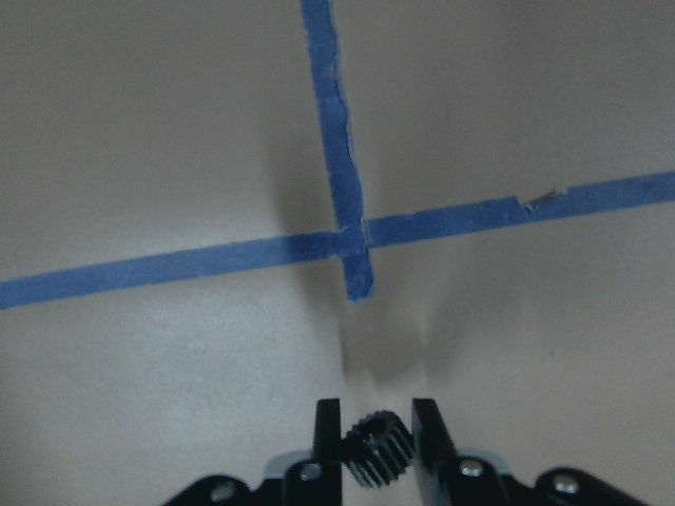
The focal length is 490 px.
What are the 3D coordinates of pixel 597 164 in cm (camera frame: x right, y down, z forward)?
(8.3, -2.8, 15.8)

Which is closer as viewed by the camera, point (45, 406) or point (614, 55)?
point (614, 55)

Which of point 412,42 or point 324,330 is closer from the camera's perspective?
point 412,42

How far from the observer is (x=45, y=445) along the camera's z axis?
0.603 feet

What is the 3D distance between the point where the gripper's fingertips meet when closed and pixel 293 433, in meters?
0.038

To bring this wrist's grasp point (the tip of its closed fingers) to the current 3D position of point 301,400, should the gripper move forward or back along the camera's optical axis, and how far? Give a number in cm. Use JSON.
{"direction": "forward", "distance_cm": 1.9}

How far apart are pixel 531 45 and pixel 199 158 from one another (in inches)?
4.24

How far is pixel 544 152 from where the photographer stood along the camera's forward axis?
0.514 ft

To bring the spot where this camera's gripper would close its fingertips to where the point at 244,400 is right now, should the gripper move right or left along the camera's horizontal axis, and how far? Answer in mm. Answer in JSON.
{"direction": "left", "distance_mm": 47}

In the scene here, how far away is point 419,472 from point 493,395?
0.254ft

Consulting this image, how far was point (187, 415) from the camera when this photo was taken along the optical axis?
0.181 m

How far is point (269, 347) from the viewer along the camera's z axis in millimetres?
174

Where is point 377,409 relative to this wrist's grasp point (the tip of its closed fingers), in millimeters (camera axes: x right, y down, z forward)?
(2, 0, 21)

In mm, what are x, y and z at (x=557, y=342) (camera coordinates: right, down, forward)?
(77, 32, 174)

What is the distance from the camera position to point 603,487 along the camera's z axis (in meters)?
0.103

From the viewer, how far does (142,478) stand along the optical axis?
0.616 ft

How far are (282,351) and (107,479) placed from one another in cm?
8.7

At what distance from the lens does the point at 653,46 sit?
0.487 feet

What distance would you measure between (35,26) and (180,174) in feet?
0.195

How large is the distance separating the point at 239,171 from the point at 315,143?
0.026 m

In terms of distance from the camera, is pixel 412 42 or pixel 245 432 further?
pixel 245 432

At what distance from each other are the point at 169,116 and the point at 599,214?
0.467 ft

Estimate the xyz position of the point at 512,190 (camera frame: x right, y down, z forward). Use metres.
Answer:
(0.056, -0.020, 0.160)

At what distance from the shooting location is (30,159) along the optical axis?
0.511 feet

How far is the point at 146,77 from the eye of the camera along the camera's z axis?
150 millimetres
